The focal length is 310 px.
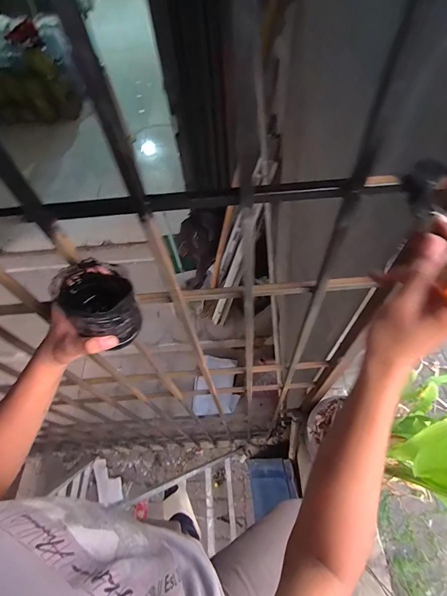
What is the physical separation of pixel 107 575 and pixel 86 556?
38 mm

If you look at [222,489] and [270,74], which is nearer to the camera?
[270,74]

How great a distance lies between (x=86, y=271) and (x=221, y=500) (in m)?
1.97

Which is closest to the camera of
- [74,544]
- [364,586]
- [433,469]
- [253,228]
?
[74,544]

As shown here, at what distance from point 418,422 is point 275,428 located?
1.25 metres

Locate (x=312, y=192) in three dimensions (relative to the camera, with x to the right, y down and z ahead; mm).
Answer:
(101, -119, 348)

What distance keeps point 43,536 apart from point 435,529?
7.316 ft

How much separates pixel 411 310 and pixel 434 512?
7.059 ft

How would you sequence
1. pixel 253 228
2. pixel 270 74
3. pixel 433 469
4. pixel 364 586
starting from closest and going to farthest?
pixel 433 469 < pixel 364 586 < pixel 270 74 < pixel 253 228

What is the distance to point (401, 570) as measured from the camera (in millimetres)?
1652

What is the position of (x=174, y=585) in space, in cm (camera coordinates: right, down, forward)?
(-6.5, 37.6, 40.4)

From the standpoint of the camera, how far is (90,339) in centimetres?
37.7

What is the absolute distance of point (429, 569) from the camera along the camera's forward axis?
64.59 inches

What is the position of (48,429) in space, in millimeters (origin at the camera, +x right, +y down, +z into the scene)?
(-815, 616, 1444)

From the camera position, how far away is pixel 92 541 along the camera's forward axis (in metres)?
0.34

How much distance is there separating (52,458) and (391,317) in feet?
7.87

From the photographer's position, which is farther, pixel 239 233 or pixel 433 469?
pixel 239 233

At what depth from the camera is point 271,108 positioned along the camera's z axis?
4.945ft

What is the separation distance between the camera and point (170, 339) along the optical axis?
2.21 meters

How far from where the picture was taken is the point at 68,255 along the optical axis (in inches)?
15.49

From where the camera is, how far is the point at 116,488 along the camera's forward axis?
1954 millimetres

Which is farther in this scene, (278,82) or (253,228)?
(253,228)

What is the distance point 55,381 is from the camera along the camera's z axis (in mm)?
438
